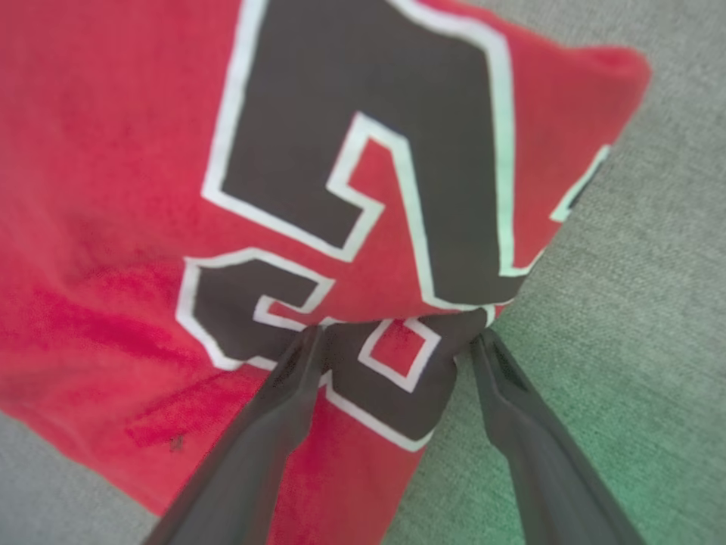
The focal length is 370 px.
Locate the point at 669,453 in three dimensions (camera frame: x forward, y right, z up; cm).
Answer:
(8.1, 7.3, -4.4)

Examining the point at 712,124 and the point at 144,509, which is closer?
the point at 712,124

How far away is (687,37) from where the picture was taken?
3.55 inches

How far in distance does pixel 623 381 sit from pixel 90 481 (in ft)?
0.535

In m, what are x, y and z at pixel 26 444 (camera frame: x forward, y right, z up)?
(0.134, -0.118, -0.060)

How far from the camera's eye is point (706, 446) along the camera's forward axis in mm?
80

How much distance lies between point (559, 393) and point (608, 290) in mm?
29

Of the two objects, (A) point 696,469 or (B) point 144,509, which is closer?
(A) point 696,469

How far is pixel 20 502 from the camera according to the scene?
134 mm

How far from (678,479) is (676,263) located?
0.171 feet

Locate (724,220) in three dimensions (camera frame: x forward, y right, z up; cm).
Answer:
(8.3, 9.0, 1.3)

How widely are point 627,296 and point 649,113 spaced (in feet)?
0.160

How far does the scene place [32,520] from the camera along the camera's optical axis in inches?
5.19

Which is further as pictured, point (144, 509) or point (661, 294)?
point (144, 509)

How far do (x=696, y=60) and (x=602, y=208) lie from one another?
0.163ft

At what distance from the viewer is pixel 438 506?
0.094 metres

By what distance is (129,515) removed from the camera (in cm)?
12.0

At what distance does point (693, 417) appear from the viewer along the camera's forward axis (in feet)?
0.265

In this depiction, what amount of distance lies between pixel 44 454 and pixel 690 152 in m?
0.219

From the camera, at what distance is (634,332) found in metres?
0.085

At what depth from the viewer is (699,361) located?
81 mm
